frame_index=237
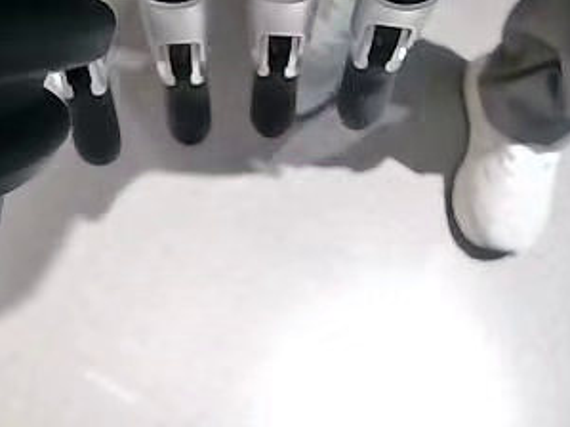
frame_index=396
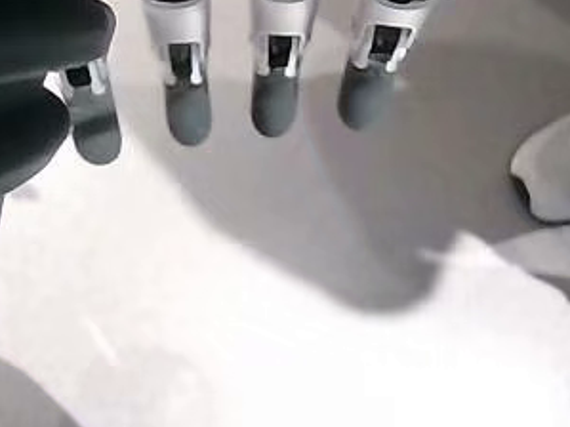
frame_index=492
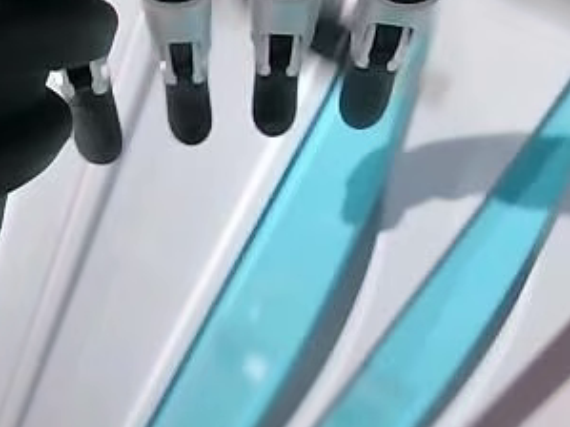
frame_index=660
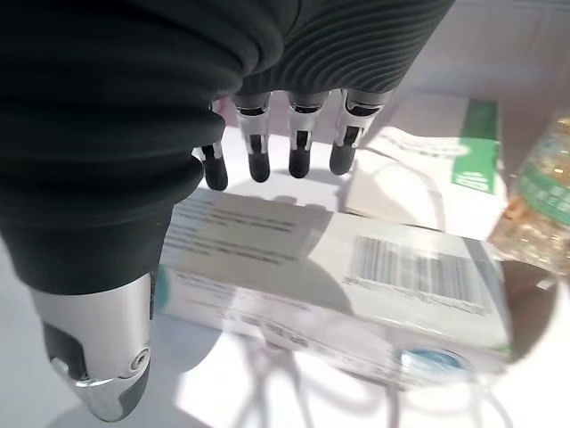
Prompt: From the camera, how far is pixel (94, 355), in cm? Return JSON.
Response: {"result_cm": 6.1}

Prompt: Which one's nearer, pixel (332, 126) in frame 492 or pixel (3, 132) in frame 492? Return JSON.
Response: {"result": "pixel (3, 132) in frame 492"}

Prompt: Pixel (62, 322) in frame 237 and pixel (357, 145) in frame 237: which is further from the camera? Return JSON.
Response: {"result": "pixel (357, 145) in frame 237"}

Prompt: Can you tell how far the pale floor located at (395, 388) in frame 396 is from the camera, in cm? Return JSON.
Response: {"result_cm": 58.9}

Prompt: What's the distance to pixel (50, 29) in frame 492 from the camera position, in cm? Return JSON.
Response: {"result_cm": 5.4}

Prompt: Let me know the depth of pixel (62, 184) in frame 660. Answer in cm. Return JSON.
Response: {"result_cm": 4.2}

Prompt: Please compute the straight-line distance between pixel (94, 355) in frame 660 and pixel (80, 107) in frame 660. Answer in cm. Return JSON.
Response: {"result_cm": 5.3}

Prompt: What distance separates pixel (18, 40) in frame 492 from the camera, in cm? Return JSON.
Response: {"result_cm": 5.1}

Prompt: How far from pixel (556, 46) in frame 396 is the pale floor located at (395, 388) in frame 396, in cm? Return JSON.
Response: {"result_cm": 42.4}

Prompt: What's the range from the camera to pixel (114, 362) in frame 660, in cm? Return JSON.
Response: {"result_cm": 6.4}

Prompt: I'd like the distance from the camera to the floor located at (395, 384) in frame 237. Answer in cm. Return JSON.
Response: {"result_cm": 61.9}

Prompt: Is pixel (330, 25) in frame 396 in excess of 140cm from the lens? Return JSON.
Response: {"result": false}

